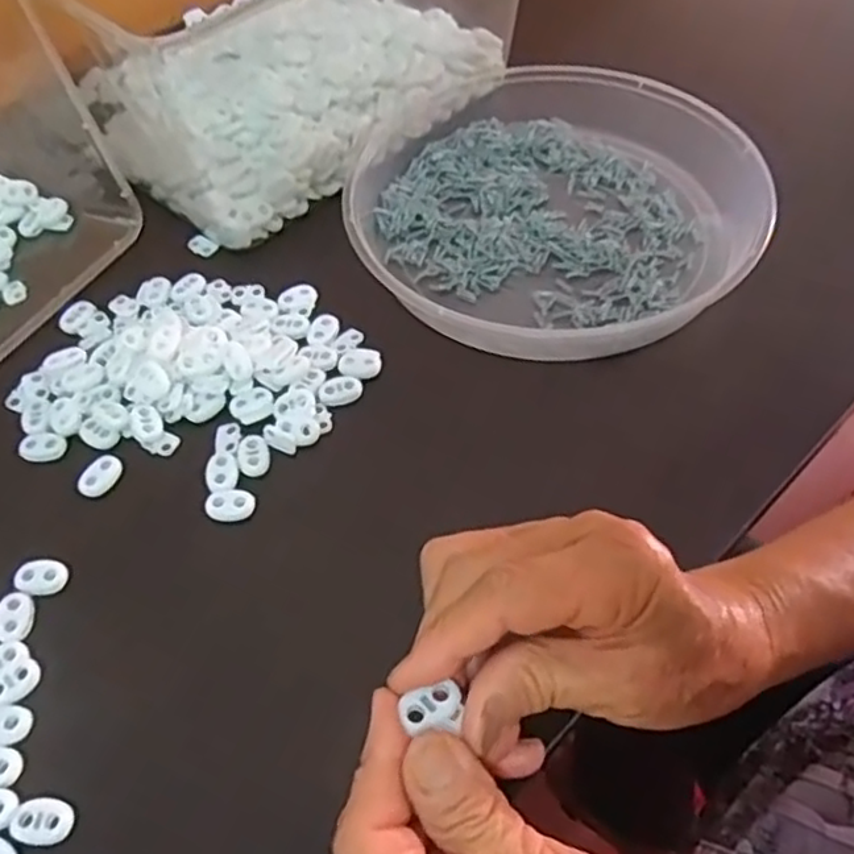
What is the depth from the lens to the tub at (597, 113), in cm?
46.8
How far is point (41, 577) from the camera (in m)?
0.353
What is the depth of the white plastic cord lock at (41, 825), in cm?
29.5
